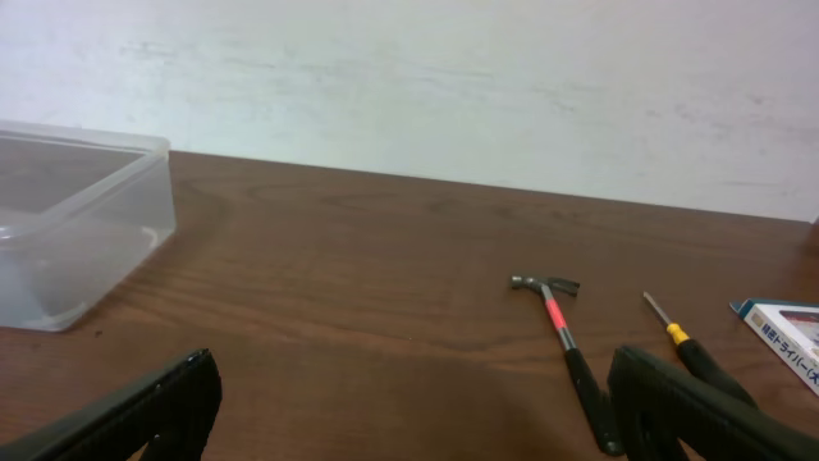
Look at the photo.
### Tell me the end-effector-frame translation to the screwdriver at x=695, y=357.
22.9 cm to the right, then 15.8 cm down, then 18.4 cm forward

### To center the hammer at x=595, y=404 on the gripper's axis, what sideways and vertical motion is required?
13.1 cm to the right, then 15.9 cm down

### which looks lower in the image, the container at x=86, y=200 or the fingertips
the fingertips

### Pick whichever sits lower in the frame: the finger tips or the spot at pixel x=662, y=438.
the spot at pixel x=662, y=438

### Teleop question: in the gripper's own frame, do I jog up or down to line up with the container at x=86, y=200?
down

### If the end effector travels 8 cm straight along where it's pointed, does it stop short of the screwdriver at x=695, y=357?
yes

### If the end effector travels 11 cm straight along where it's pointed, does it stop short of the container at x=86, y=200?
yes

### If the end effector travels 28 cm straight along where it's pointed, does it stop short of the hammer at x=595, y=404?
no

